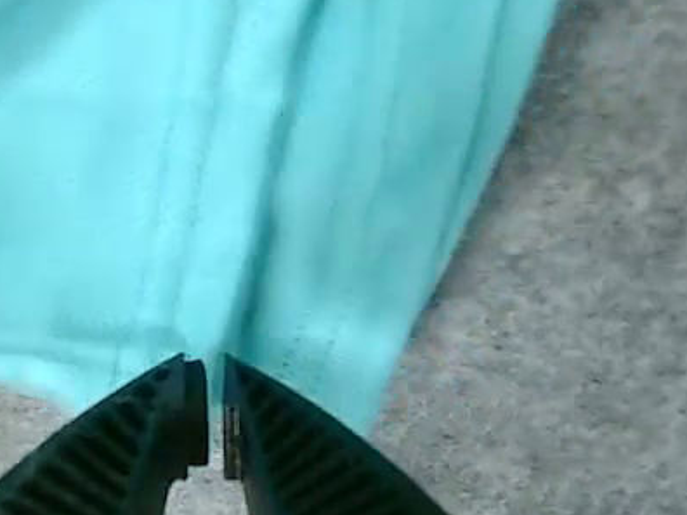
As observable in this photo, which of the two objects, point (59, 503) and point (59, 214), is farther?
point (59, 214)

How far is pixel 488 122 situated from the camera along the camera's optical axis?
0.143 m

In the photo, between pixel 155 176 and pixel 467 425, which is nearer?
pixel 155 176

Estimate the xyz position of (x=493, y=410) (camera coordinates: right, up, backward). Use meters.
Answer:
(0.035, -0.036, -0.188)

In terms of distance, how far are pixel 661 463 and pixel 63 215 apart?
0.498 feet

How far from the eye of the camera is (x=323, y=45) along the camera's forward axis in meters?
0.135

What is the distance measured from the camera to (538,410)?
0.620 feet

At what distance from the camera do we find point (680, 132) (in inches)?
6.09

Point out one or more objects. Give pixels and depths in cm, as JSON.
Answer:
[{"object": "grey felt table cover", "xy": [651, 302], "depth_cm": 17.5}, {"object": "folded teal fabric shirt", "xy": [150, 94], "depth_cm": 13.7}]

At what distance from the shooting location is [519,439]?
7.61 inches

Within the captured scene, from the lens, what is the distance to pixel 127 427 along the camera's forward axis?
11.0cm

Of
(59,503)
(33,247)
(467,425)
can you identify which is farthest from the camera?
(467,425)

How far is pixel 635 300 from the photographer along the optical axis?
0.174 metres

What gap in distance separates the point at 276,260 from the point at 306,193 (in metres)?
0.015

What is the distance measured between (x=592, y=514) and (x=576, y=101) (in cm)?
11.2

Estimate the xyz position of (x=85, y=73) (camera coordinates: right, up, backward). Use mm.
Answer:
(-45, 32, -135)

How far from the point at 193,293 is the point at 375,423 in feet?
0.200

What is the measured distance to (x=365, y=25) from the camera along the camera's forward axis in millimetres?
134
